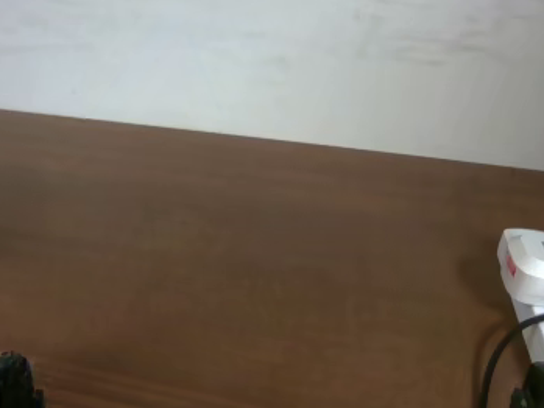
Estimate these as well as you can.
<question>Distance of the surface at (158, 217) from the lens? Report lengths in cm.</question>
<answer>about 46.7 centimeters</answer>
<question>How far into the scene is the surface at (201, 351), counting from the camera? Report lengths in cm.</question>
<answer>about 32.7 centimeters</answer>
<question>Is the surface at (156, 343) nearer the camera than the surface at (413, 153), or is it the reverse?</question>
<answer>the surface at (156, 343)</answer>
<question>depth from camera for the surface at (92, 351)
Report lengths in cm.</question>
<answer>about 32.3 centimeters</answer>
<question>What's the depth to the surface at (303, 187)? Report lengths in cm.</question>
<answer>about 52.8 centimeters</answer>
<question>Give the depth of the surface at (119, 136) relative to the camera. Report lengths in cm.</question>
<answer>about 62.2 centimeters</answer>
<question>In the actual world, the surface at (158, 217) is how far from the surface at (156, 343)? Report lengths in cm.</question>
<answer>about 15.9 centimeters</answer>
